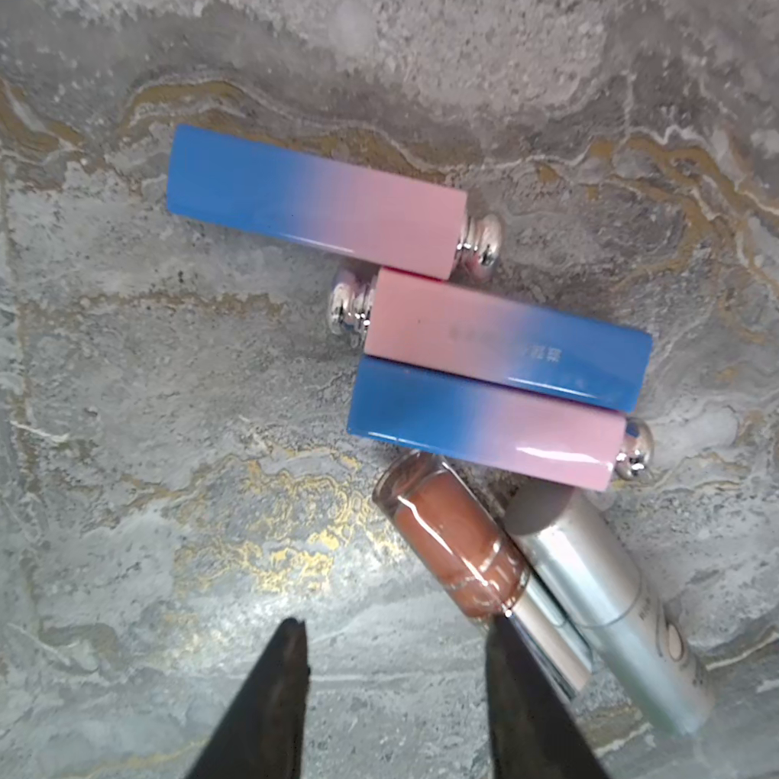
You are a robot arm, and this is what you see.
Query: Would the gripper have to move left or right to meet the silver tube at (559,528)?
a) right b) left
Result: a
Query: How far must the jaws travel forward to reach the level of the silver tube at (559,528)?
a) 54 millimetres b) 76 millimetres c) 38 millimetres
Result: c
